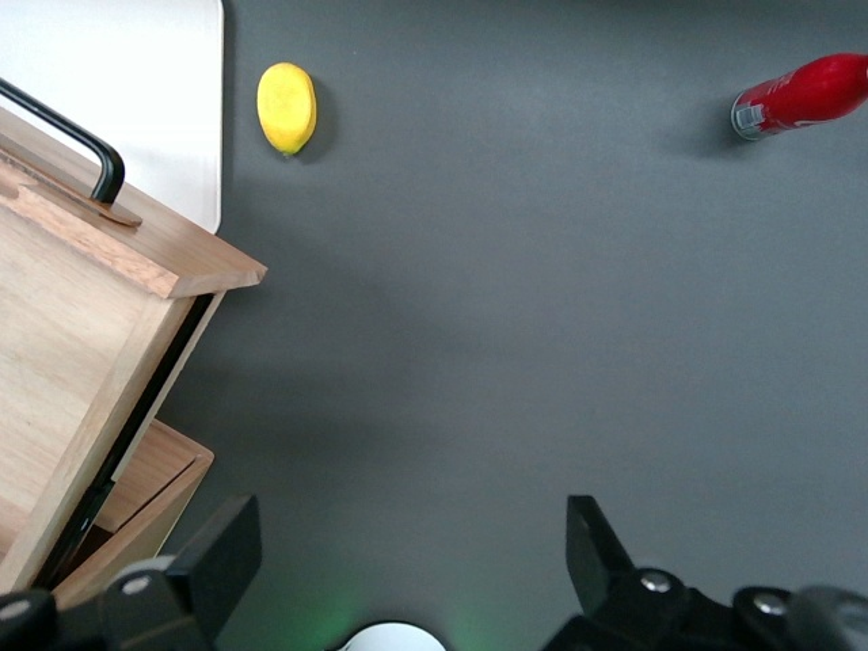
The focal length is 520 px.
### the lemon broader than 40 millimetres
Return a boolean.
True

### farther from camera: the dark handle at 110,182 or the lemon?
The lemon

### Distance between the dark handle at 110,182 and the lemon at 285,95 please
Roughly 247 millimetres

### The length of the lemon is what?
Roughly 85 millimetres

